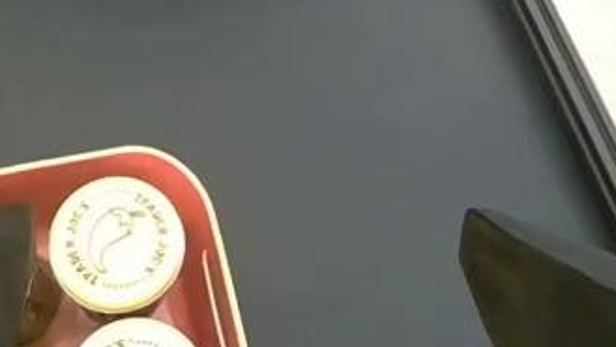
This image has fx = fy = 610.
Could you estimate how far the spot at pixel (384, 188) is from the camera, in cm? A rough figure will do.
The spot at pixel (384, 188) sits about 38 centimetres away.
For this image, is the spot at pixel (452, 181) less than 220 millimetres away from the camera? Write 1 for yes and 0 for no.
0
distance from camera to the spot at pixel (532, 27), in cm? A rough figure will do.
Roughly 43 centimetres.
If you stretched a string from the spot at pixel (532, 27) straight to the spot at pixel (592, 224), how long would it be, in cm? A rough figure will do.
Straight line: 13 centimetres.
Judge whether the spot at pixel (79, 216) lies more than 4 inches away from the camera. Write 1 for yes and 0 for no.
1
